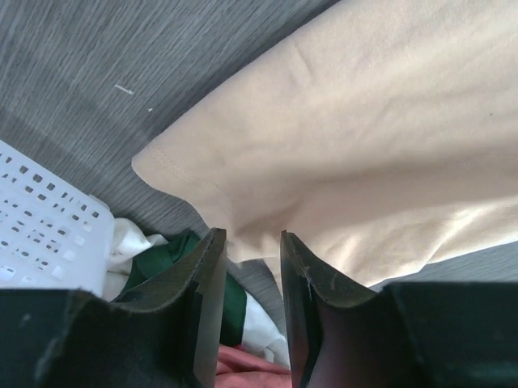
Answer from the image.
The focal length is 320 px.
the basket at 57,229 sideways correction: Left: 0.119 meters.
the tan cloth at 364,139 L-R distance from jaws: Right: 0.066 meters.
end effector advance needed to reach the tan cloth at 364,139: 0.064 meters.
tool tip to the red cloth at 239,369: 0.171 meters.
